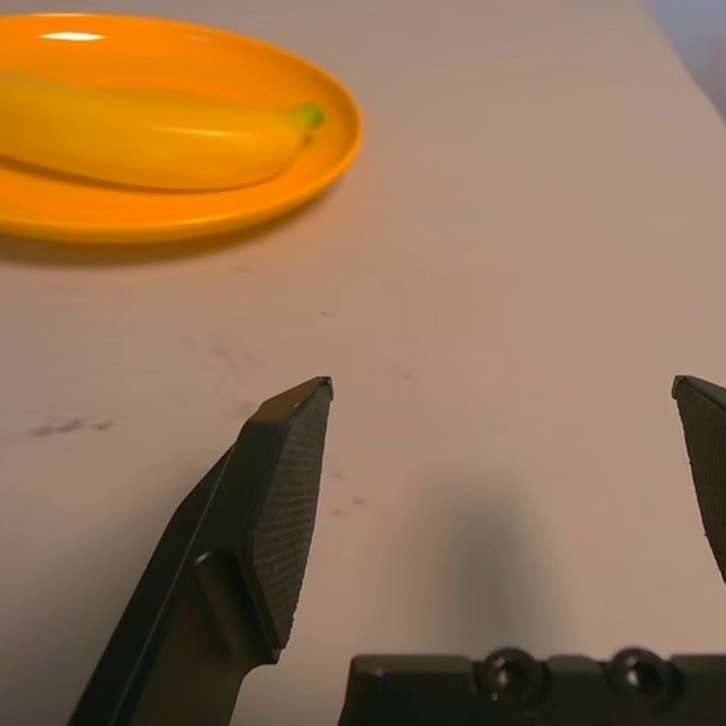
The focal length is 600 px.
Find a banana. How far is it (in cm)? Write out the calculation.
Location: (73, 129)
Edges: (141, 185), (149, 100)
Size in the image = √((149 − 141)² + (185 − 100)²) = 85 px
Actual size ≈ 3.2 cm
Distance from the camera = focal length × actual size ÷ size in the image = 600 × 3.2 ÷ 85 = 22.6 cm
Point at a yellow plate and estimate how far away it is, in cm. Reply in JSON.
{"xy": [153, 56], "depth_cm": 29.1}
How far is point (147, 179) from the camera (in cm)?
23.1
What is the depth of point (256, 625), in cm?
8.7
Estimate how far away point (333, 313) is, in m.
0.209
